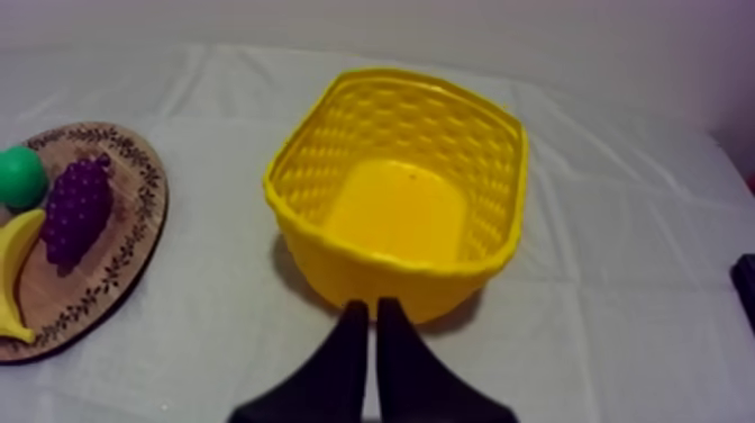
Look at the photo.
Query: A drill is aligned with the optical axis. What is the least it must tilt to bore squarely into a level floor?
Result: 42°
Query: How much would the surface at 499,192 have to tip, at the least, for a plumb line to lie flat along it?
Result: 16°
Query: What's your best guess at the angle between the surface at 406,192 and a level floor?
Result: 0°
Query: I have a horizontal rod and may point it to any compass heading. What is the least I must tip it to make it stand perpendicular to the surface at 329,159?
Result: 15°
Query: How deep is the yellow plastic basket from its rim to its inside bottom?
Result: 0.102 metres
